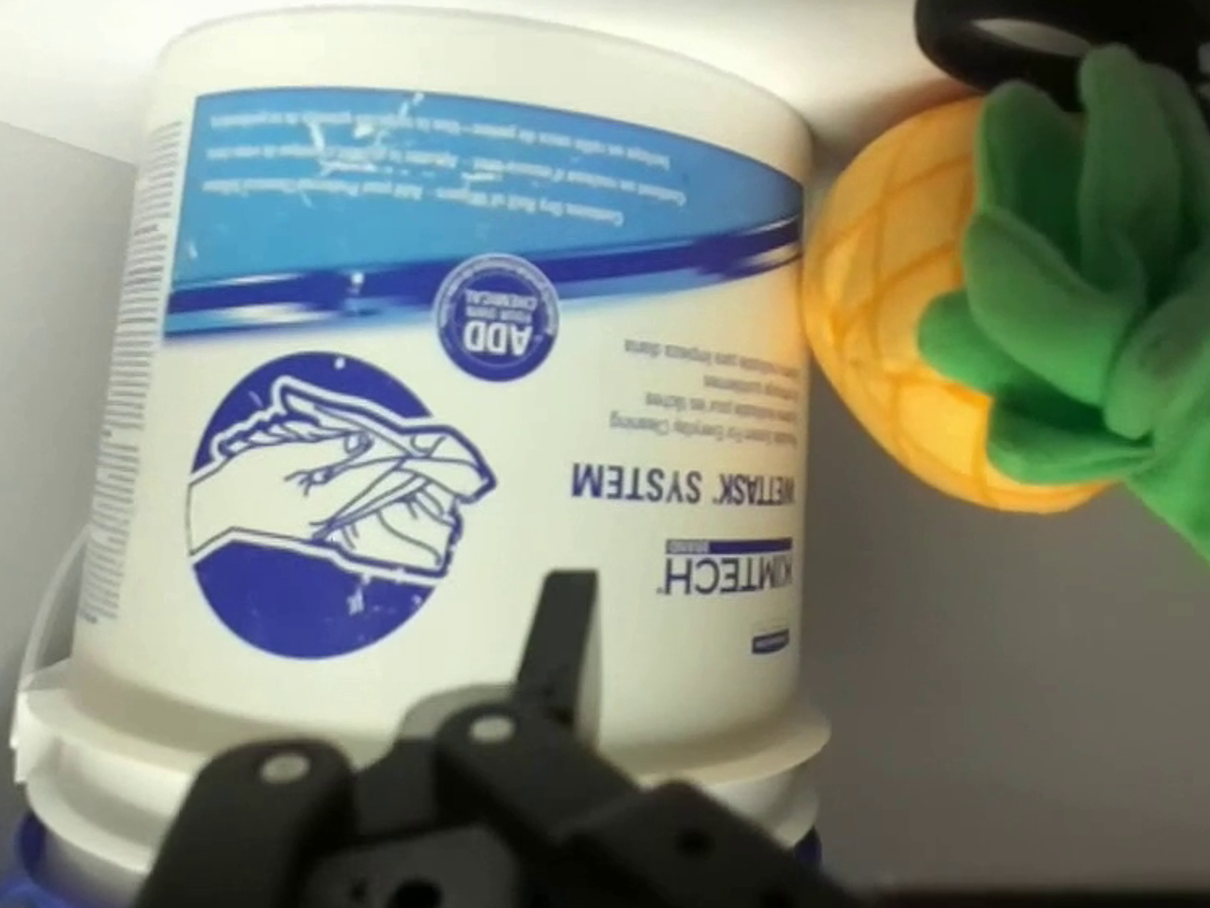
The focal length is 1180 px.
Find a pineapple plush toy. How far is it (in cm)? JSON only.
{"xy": [1054, 301], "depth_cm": 15.3}
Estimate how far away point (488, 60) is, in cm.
22.0
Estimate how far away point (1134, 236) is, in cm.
15.9
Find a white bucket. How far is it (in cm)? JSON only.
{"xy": [457, 369], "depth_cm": 21.7}
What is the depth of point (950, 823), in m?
0.415
